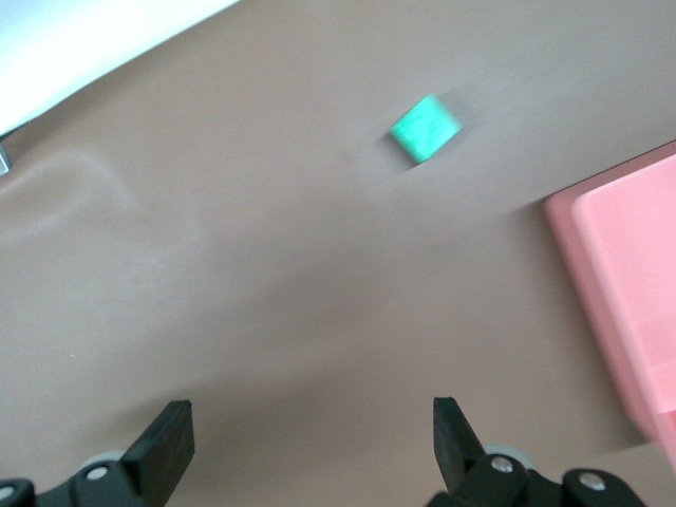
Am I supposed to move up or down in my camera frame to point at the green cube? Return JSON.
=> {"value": "up"}
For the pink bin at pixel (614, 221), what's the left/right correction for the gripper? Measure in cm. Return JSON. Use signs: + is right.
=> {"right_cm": 32.2}
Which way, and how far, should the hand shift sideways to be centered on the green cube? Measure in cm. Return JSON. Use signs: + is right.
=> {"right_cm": 10.3}
